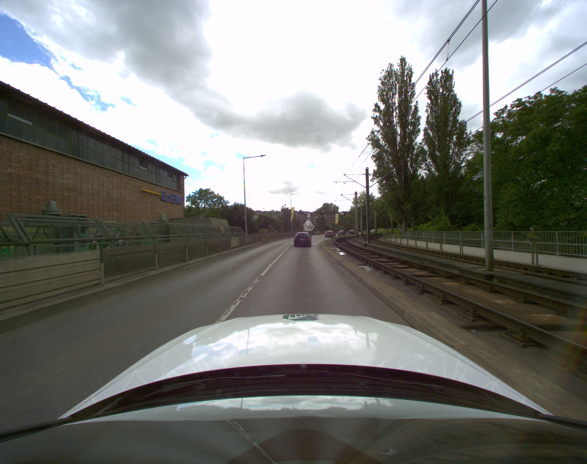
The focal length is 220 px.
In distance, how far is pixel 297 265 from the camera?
1004 centimetres

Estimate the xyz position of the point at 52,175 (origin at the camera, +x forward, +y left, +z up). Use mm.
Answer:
(12919, 14433, 3221)

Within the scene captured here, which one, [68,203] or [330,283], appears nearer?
[330,283]

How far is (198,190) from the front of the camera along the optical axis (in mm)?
48442

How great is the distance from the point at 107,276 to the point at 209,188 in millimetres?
46996

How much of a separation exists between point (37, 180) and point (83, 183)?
8.76 ft

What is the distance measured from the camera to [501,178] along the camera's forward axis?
3260 centimetres

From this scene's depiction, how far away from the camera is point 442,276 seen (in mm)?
6136

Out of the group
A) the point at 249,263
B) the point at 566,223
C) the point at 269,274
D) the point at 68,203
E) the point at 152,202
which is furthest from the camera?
the point at 566,223

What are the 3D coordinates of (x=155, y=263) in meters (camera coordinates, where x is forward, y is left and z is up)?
(7.82, 5.08, -1.14)

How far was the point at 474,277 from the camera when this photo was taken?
5.66m

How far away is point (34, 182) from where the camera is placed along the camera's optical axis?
1203cm

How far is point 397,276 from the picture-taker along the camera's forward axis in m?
6.43

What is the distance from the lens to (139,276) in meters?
6.83

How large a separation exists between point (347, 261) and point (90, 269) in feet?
28.3

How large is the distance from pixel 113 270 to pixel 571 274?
12.9 m

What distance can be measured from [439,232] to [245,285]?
2214 cm

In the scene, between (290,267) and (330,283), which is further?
(290,267)

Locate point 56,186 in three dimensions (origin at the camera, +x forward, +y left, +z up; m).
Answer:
(13.16, 14.47, 2.63)

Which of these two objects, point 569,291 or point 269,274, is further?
point 269,274

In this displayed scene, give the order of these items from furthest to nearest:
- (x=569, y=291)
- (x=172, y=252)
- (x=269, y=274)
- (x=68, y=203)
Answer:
(x=68, y=203)
(x=172, y=252)
(x=269, y=274)
(x=569, y=291)

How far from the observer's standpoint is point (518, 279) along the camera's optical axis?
503 centimetres

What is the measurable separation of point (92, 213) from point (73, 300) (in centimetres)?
1480
